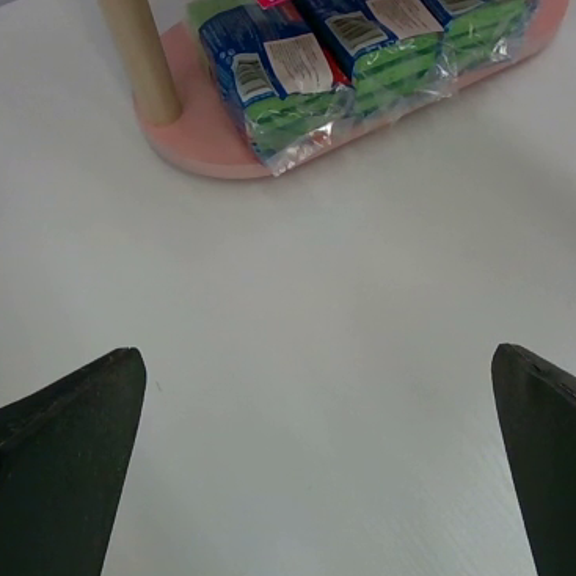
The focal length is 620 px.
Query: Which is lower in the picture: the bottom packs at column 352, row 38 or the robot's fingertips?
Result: The robot's fingertips.
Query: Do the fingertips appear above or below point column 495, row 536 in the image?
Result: Above.
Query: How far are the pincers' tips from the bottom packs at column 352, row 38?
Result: 32.0 centimeters.
